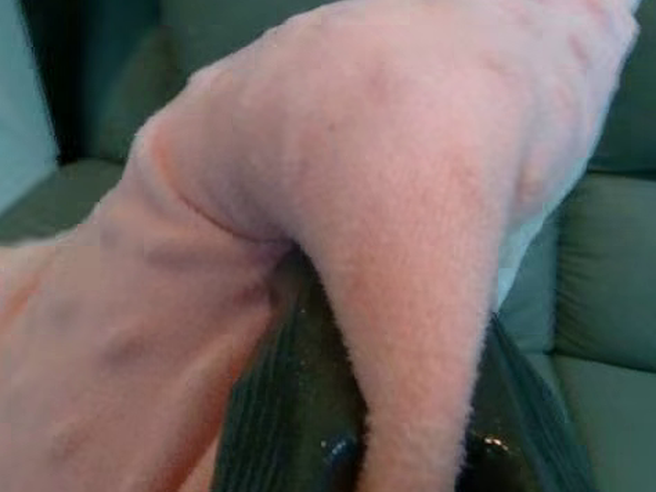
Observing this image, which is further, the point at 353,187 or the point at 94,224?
the point at 94,224

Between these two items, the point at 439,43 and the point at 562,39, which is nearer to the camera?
the point at 439,43

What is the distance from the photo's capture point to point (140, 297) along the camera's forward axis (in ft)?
0.338

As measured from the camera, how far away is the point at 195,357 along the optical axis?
9.8cm

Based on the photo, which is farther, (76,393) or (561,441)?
(76,393)

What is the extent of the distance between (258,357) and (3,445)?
0.070 m

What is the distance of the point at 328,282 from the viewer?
0.221ft

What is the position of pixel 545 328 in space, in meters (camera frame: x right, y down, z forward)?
(0.289, 0.109, 0.756)

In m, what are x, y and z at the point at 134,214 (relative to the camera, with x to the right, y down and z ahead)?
(-0.038, -0.006, 0.109)

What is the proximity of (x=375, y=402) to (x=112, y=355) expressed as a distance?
0.190 feet

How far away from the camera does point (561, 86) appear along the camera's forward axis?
0.309ft

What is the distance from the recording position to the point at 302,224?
7.3cm

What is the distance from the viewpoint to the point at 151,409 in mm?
95

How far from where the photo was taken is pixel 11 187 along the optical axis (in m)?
0.754

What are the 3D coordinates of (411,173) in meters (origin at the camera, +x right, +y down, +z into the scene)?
(0.009, -0.008, 0.063)

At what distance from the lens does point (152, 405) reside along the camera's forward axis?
9.5 cm

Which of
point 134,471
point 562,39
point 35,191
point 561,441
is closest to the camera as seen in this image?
point 561,441

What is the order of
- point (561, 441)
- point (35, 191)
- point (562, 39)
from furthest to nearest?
point (35, 191), point (562, 39), point (561, 441)

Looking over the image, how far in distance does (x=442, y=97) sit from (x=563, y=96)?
3.8 cm

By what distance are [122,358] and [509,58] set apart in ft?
0.265

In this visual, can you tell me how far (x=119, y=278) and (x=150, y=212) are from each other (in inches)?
0.54

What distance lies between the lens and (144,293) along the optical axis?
0.103 m
